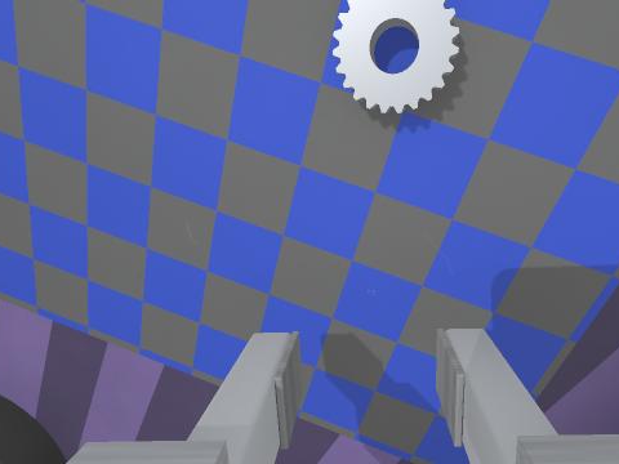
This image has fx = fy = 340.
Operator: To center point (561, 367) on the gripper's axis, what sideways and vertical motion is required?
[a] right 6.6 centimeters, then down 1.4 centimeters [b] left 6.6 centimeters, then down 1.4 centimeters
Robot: a
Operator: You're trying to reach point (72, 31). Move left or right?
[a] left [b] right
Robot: a
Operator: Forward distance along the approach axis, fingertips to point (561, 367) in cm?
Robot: 1.8 centimeters
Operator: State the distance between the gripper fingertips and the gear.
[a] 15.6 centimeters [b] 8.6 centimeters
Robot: b
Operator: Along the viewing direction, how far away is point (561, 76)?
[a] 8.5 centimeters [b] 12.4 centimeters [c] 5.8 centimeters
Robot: a
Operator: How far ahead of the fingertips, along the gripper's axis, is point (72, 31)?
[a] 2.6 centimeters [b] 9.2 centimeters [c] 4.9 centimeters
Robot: a
